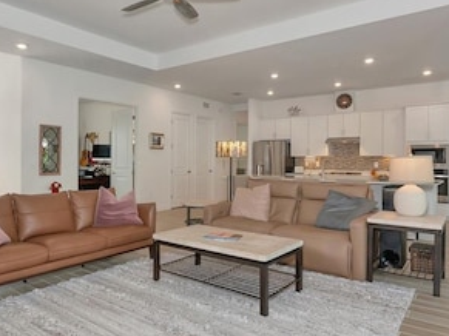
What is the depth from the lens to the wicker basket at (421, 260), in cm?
374.8
